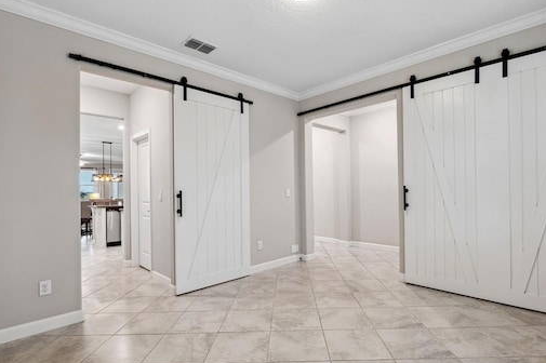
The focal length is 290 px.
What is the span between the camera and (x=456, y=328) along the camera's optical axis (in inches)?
92.0

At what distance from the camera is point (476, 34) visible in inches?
118

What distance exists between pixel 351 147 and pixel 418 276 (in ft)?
11.6

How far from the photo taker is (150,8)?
271 cm

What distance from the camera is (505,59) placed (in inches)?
111

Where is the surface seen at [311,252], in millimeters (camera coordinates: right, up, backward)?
(710, -1269, -5057)

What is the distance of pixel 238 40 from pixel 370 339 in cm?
322

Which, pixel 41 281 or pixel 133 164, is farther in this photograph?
pixel 133 164

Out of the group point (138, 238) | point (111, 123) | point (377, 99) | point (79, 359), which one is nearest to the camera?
point (79, 359)

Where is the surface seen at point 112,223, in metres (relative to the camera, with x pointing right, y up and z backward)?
(-3.63, -0.97, -6.81)

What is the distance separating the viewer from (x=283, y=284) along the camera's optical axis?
3703 mm

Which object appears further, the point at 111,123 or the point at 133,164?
the point at 111,123

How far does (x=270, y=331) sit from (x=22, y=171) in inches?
99.7

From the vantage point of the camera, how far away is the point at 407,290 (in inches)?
131

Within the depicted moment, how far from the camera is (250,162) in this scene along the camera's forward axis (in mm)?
4383

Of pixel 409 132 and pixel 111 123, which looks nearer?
pixel 409 132

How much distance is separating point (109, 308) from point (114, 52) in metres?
2.69

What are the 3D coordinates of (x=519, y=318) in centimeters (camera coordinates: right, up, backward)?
(228, -126, -248)

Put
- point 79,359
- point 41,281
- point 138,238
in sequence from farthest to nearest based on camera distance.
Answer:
point 138,238, point 41,281, point 79,359

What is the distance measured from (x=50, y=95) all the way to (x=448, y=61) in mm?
4114

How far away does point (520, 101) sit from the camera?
2.72 meters

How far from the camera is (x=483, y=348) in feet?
6.64

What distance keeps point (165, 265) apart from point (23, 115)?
7.52 feet
